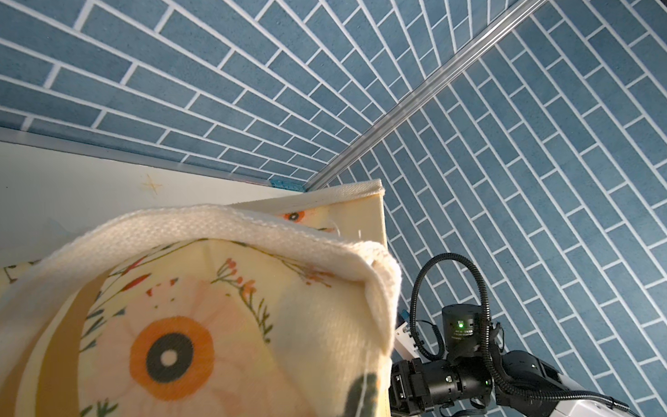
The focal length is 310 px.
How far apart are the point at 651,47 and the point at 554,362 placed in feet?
2.08

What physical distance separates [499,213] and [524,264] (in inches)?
4.76

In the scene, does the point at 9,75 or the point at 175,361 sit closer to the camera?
the point at 175,361

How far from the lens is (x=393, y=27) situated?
561mm

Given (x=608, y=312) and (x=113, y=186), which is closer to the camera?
(x=113, y=186)

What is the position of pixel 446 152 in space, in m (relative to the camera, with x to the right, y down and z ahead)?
(0.285, -0.128, 0.771)

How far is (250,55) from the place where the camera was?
45.9 centimetres

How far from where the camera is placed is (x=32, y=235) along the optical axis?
1.039 ft

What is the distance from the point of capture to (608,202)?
62.5 cm

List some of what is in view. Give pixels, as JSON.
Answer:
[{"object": "handle", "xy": [243, 228]}]

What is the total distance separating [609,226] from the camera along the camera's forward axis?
24.49 inches

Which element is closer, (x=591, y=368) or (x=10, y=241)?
(x=10, y=241)

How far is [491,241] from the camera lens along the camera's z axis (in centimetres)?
71.8

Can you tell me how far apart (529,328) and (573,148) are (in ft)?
1.27

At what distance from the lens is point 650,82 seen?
1.998 feet

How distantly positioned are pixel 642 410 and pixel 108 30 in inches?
41.85

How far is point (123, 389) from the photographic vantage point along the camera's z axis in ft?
0.30

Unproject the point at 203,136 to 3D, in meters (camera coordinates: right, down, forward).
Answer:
(-0.225, -0.113, 0.544)
